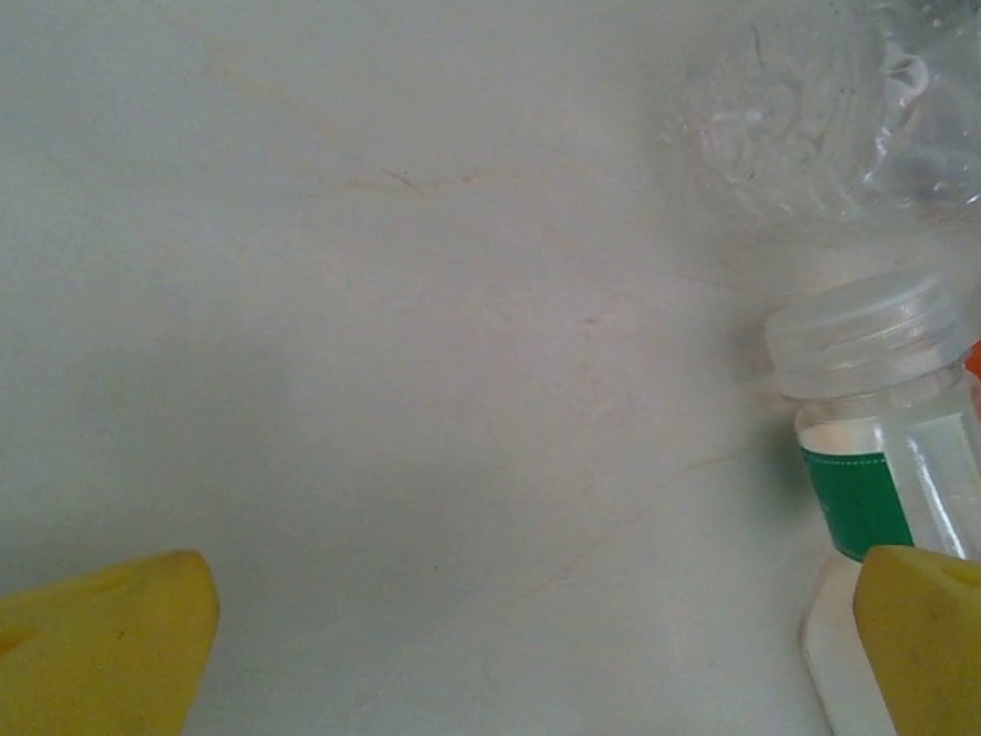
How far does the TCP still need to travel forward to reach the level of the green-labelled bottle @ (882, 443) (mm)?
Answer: 44 millimeters
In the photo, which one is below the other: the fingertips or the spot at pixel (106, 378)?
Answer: The fingertips
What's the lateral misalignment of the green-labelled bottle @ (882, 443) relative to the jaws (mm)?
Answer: Right by 74 millimeters
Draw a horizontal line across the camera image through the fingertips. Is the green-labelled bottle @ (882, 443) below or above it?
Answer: Above
